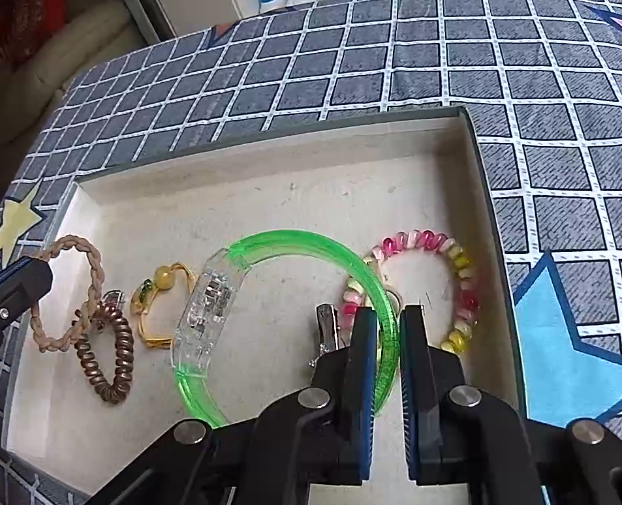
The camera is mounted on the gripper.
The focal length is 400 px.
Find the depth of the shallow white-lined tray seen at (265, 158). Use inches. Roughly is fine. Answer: ~9 inches
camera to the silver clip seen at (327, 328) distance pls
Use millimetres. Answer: ~180 millimetres
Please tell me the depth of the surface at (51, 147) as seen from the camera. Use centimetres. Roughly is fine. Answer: ~40 centimetres
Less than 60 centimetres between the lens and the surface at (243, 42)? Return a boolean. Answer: true
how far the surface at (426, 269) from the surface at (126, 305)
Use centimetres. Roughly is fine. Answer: ~18 centimetres
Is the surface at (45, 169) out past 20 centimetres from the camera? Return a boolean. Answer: true
